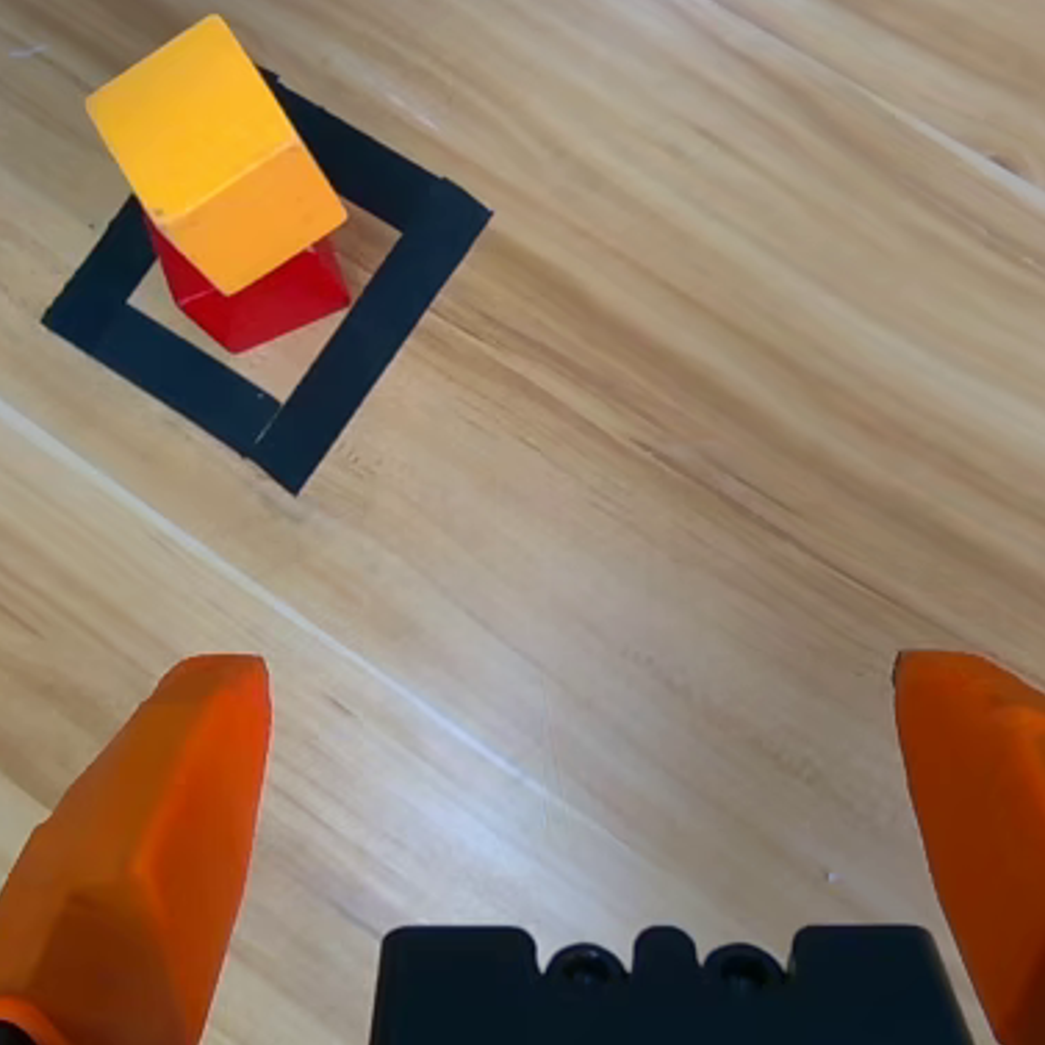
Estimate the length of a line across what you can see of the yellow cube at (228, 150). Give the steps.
True size ≈ 3.8 cm
Edge pixels: (146, 206), (284, 114)
Size in pixels = sqrt((284 - 146)^2 + (206 - 114)^2) = 166 px
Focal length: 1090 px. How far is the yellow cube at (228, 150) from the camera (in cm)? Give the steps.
Distance from the camera = focal length * true size / size in pixels = 1090 * 3.8 / 166 = 25.0 cm
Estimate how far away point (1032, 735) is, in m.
0.12
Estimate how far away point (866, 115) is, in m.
0.31
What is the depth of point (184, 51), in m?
0.25
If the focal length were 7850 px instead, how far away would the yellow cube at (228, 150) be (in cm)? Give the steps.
Distance from the camera = focal length * true size / size in pixels = 7850 * 3.8 / 166 = 179.7 cm
